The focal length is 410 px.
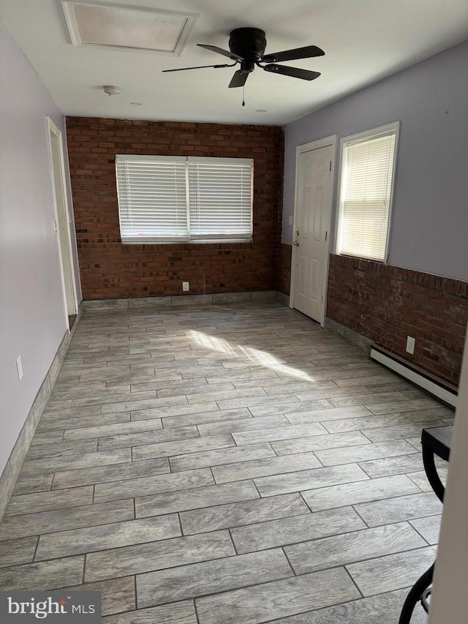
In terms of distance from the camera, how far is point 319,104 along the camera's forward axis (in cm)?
478

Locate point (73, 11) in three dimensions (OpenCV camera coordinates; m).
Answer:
(-0.96, -1.80, 2.46)

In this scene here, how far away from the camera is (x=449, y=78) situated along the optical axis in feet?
10.00

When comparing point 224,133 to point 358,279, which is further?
point 224,133

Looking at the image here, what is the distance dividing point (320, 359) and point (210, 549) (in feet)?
8.41

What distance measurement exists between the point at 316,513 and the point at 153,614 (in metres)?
0.90

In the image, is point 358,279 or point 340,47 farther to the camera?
point 358,279

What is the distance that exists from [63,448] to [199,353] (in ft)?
6.13

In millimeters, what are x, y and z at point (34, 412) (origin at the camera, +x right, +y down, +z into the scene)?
(-1362, 685, 2816)

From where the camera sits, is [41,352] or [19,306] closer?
[19,306]

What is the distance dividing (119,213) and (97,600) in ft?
17.1

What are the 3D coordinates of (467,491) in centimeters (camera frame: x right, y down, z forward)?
(37, 29, 66)

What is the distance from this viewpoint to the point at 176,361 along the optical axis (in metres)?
4.07

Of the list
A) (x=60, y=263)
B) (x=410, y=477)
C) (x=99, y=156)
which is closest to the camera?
(x=410, y=477)

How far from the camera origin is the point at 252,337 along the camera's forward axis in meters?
4.84

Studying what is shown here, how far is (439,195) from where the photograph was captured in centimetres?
321

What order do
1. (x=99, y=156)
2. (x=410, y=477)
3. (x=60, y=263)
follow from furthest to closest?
(x=99, y=156) > (x=60, y=263) > (x=410, y=477)

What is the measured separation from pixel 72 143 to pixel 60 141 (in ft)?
2.01

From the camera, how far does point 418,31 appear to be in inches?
108

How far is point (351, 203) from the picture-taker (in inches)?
177

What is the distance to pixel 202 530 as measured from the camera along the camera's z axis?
196 cm

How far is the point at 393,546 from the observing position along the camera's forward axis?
6.13 feet

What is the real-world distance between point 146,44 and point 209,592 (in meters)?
3.36
